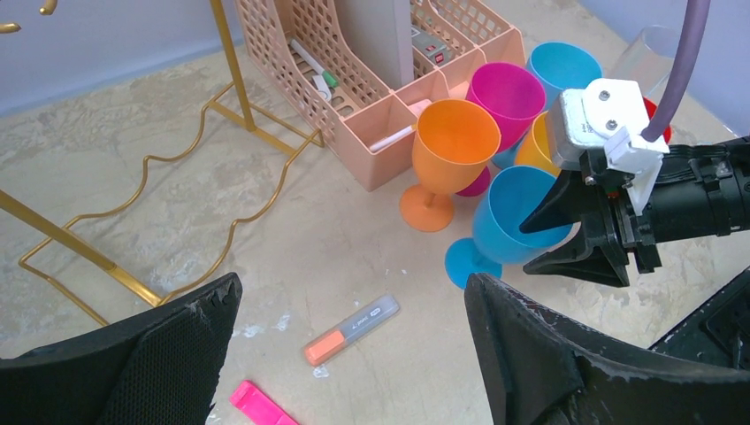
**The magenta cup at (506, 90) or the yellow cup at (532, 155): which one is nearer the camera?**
The yellow cup

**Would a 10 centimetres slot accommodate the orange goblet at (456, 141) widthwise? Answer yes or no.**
Yes

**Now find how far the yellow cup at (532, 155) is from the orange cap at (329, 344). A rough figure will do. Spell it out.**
Twenty-nine centimetres

